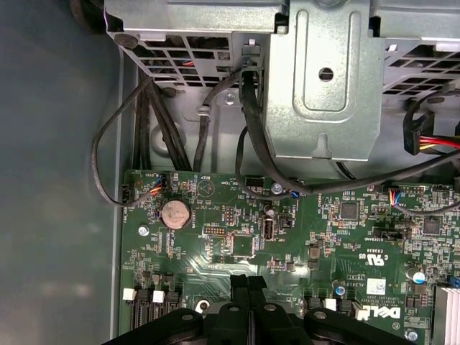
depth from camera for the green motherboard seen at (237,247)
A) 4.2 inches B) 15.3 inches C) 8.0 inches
C
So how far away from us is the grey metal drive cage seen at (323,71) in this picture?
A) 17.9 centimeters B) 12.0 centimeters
B
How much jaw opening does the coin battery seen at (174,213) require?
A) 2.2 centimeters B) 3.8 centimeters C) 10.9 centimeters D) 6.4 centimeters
A
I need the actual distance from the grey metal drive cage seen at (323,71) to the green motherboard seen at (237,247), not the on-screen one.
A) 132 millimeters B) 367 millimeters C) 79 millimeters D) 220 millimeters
A
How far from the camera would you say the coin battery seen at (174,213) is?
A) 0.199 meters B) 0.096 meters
A
